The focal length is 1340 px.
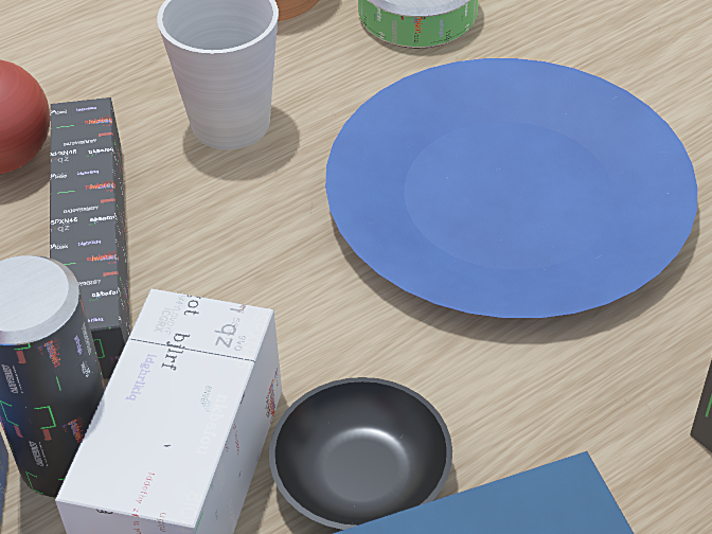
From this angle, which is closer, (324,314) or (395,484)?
(395,484)

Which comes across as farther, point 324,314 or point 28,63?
point 28,63

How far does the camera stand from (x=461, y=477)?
69.3 cm

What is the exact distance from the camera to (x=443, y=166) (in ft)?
2.764

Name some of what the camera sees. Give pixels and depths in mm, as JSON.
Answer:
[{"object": "bowl", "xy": [359, 451], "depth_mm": 700}, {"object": "plate", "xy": [511, 188], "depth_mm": 829}, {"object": "cup", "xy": [226, 76], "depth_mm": 807}]

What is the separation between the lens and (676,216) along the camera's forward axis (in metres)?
0.793

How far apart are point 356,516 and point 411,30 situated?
1.233 feet

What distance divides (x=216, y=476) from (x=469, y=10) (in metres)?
0.431

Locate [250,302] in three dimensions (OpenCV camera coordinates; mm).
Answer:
(-61, 21, 776)

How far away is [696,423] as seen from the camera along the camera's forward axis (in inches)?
27.39

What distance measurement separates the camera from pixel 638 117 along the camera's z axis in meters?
0.853

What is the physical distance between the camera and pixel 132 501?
0.605 meters

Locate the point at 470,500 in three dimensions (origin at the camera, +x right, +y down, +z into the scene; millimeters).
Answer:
(52, 106, 604)

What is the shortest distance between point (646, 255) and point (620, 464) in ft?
0.454

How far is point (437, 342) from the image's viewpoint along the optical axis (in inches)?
29.64

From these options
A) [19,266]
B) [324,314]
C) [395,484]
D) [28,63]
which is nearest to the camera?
[19,266]

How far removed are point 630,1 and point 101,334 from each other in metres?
0.474

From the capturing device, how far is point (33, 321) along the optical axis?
0.594 m
